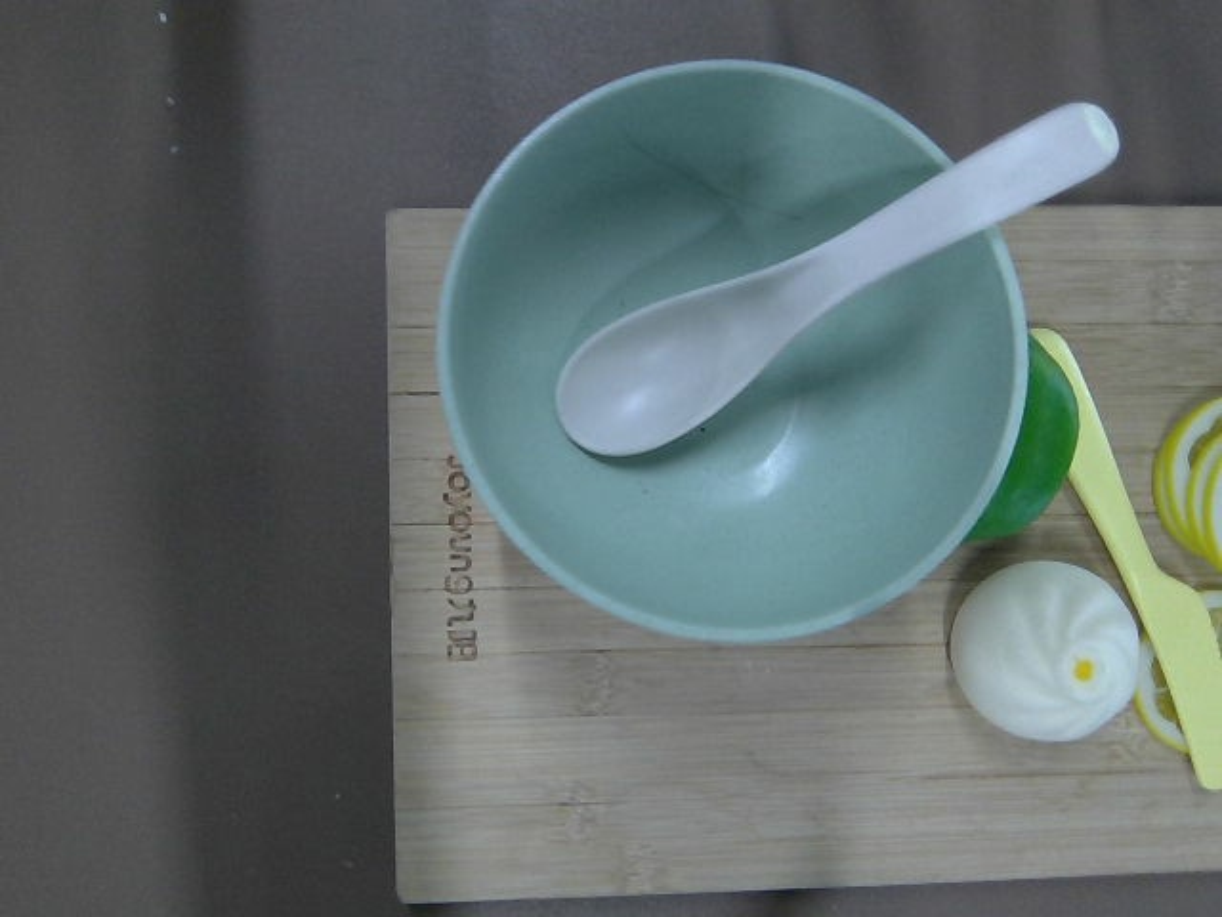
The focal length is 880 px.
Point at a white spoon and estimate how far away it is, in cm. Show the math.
Position in the image: (821, 277)
Edges: (564, 425), (1110, 122)
Size in the image = √((1110 - 564)² + (425 - 122)²) = 624 px
True size ≈ 15.0 cm
Distance from the camera = focal length × true size / size in the image = 880 × 15.0 / 624 = 21.2 cm
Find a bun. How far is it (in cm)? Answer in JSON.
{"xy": [1047, 650], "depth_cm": 28.2}
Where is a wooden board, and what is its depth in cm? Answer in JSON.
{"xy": [631, 767], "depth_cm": 31.0}
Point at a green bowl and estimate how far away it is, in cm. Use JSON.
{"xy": [821, 449], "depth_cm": 25.0}
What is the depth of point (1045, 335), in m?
0.311
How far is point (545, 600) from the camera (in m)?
0.308
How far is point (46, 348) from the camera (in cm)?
30.8
